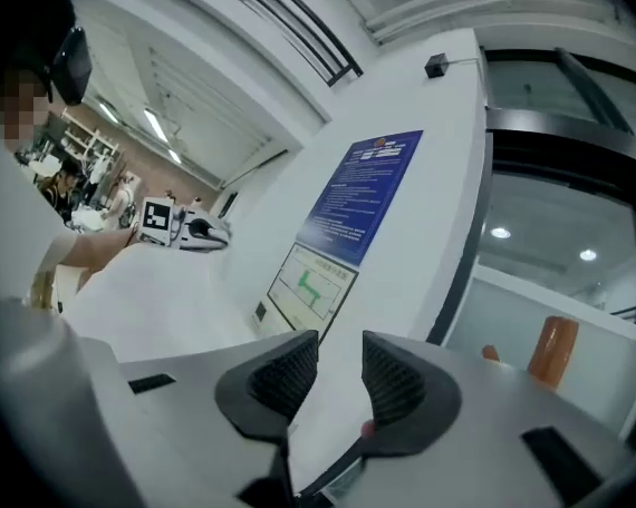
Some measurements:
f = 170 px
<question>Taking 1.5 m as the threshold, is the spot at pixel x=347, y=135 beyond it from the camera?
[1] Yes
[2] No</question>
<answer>2</answer>
